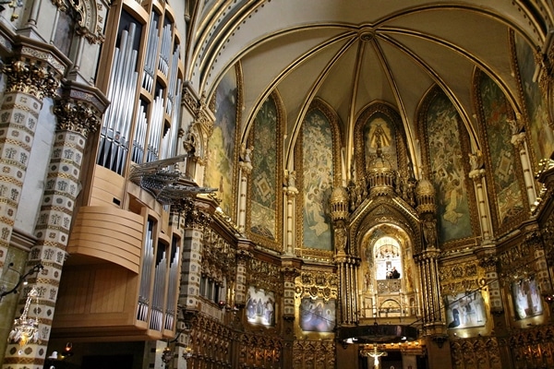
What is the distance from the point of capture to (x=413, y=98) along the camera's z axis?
2819 centimetres

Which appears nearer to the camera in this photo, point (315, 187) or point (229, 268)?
point (229, 268)

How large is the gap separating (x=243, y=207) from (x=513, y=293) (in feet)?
38.5

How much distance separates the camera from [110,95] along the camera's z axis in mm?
12547

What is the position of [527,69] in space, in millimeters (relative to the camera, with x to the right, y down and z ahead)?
(9961, -4568, 20969)

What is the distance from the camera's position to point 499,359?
2127 cm

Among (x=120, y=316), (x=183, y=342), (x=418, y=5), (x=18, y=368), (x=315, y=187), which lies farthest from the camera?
(x=315, y=187)

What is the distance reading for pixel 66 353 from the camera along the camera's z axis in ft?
42.7

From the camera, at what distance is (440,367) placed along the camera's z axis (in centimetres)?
2230

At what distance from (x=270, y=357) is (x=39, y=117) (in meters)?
15.3

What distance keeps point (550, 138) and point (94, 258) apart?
15.6 metres

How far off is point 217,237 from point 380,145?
1247 centimetres

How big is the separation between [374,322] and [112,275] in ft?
50.2

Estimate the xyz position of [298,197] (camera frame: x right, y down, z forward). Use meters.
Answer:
(1.09, 0.68, 26.61)

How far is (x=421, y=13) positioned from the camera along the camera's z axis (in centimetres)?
2355

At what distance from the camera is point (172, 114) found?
15.8m

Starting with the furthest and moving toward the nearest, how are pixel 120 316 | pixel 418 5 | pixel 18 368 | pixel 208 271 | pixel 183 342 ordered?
pixel 418 5
pixel 208 271
pixel 183 342
pixel 120 316
pixel 18 368

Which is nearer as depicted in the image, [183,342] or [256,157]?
[183,342]

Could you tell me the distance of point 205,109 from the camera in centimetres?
1955

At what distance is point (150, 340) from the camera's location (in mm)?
14391

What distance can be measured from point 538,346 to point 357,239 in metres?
9.21

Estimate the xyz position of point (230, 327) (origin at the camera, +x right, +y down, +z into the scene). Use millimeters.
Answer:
(-1793, 5522, 20297)

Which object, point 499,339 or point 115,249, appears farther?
point 499,339
